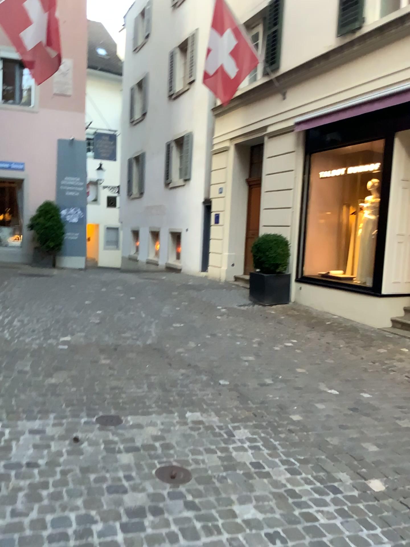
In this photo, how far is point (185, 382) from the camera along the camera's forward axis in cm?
414

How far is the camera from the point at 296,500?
2.44 m

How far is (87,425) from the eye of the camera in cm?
303

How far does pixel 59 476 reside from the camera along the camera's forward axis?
2.38m

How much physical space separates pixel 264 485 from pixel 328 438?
932mm

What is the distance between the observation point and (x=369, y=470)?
9.50ft

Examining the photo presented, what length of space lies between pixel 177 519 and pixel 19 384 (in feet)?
6.49

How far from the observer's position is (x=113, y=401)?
137 inches

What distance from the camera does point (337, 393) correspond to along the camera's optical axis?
4.30 metres

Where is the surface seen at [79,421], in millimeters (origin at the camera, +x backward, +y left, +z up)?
(-3076, 849, -1040)

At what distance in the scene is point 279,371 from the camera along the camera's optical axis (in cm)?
477

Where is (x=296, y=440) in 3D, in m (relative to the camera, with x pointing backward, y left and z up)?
(-3.19, -0.65, -1.21)

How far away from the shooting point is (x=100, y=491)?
2293mm

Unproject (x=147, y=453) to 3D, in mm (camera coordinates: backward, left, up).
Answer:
(-2750, 344, -1124)
